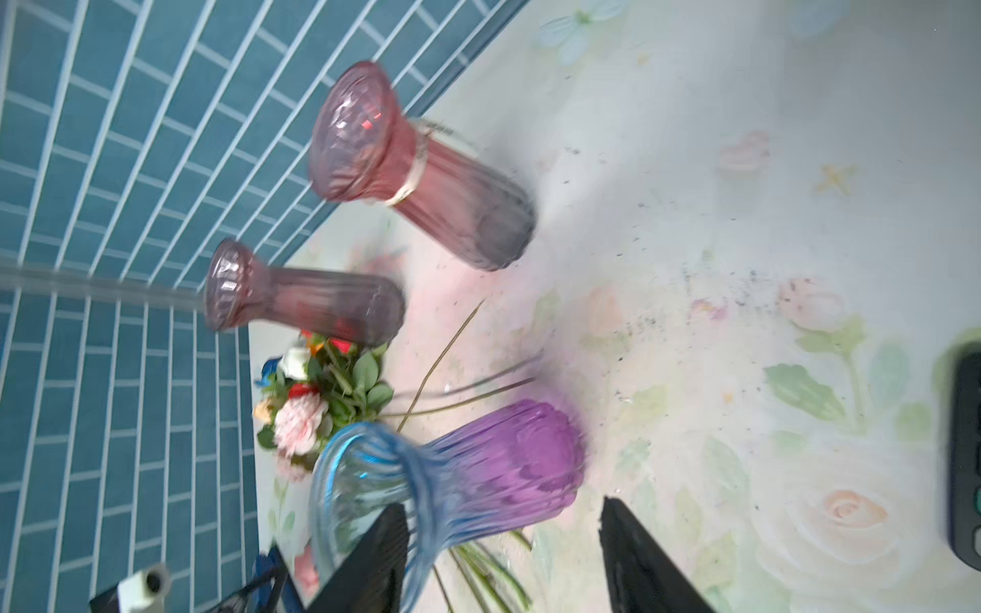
Question: Is the pink rose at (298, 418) too wide to fit between gripper fingers that open to 20 millimetres? True or false?
Answer: true

Question: Given the location of the pink bloom at (304, 571), what camera-frame translation (left/right, up/down, forward/back) would bring the vase at (376, 160) to it? Use millimeters. Positive means right and down and forward.
Answer: (-247, 508, 346)

Question: If the vase stays put, does the pink rose need a nudge closer to the camera or farther from the camera to meet it?
Answer: closer

Question: With the pink bloom as the fixed target, is the pink rose moved down or up in the image?
Answer: down

Question: Left or right: in which direction does the pink rose need to move to be horizontally centred, with the camera kept still?
Answer: right

